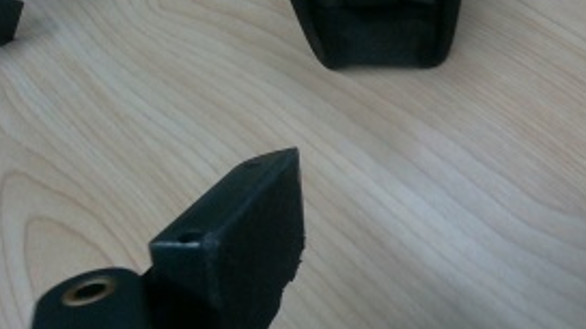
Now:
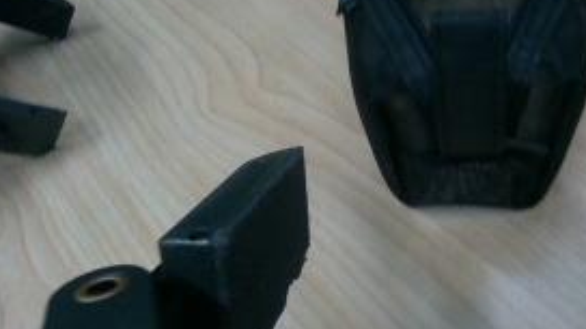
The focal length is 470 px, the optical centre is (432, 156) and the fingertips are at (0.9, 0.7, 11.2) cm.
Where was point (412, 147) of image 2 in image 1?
[324, 1]
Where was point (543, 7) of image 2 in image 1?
out of view
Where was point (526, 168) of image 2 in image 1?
[425, 25]
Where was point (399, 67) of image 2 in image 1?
out of view
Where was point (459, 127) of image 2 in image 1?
out of view
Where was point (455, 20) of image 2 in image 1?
out of view
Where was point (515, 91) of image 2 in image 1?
out of view
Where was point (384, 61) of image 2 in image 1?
out of view
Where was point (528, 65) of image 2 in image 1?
out of view
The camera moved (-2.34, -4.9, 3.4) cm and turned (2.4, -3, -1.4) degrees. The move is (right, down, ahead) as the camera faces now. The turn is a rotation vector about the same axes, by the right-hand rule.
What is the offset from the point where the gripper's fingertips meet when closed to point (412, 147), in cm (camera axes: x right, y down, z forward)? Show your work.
Same point in image 1: (324, 1)
Lens distortion: small
With the camera's turn undone = (324, 1) rotated by (-2.4, 3, 1.4) degrees = (354, 22)
Disparity in y = 22 − 147 = -125 px
Pixels from centre = 22 − 156 = -134 px
Depth = (focal length × move down − pixels from centre × move ahead) / disparity = (470 × (-4.9) − (-134) × 3.4) / (-125) = (-2303 − (-455.6)) / (-125) = -1847.4 / (-125) = 14.8 cm
Right of the camera = (x − centre x) × depth / focal length = (412 − 432) × 14.8 / 470 = -0.6 cm
Down from the camera = (y − centre y) × depth / focal length = (147 − 156) × 14.8 / 470 = -0.3 cm
From the fingertips = (right, down, depth) − fingertips = (-0.6, -0.3, 14.8) − (0.9, 0.7, 11.2) = (-1.5, -1.0, 3.6) cm
Between the fingers? no
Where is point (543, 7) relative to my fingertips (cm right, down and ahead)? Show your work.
Same point in image 1: out of view, so can't triangulate
Depth ≈ 13.0 cm
Right of the camera = (x − centre x) × depth / focal length = (543 − 432) × 13.0 / 470 = 3.1 cm
Down from the camera = (y − centre y) × depth / focal length = (7 − 156) × 13.0 / 470 = -4.1 cm
From the fingertips = (right, down, depth) − fingertips = (3.1, -4.1, 13.0) − (0.9, 0.7, 11.2) = (2.2, -4.8, 1.8) cm
Between the fingers? no
